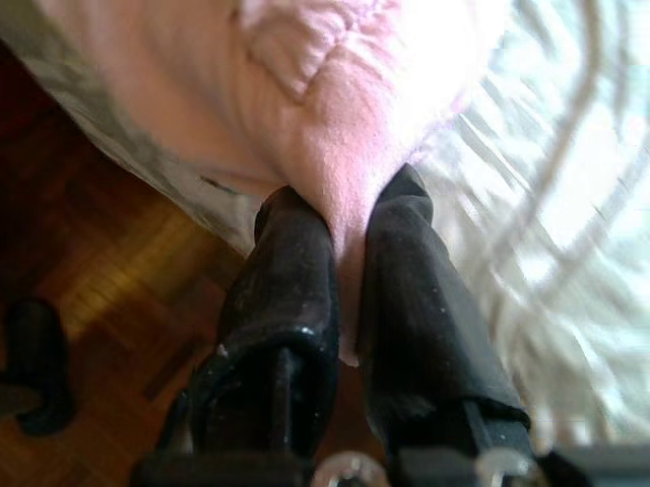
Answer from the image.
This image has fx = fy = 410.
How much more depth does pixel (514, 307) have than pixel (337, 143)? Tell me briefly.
0.209 m farther.

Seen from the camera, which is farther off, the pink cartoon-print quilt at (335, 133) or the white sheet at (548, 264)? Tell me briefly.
The white sheet.

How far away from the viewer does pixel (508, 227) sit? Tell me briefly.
Maybe 0.273 m.

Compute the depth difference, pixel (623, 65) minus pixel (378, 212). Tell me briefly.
0.221 m behind.

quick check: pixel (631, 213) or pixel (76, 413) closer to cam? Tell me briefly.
It's pixel (631, 213).

